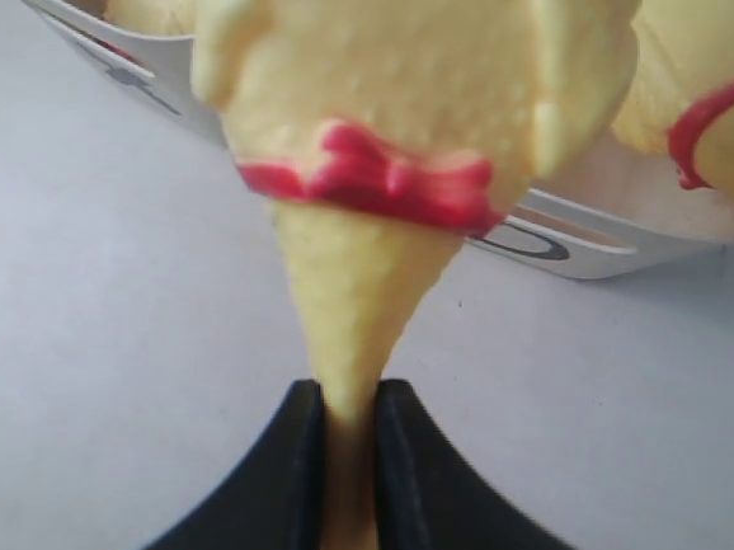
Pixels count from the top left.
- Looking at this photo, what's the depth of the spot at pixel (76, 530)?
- Somewhere near 0.349 metres.
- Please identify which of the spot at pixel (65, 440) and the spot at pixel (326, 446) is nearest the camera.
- the spot at pixel (326, 446)
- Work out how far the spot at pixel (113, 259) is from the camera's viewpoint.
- Close to 0.377 metres.
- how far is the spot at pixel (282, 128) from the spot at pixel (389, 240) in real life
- It's about 0.022 metres.
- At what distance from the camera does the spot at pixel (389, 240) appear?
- Depth: 0.093 metres.
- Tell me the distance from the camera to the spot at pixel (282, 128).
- The camera is 0.088 metres from the spot at pixel (282, 128).
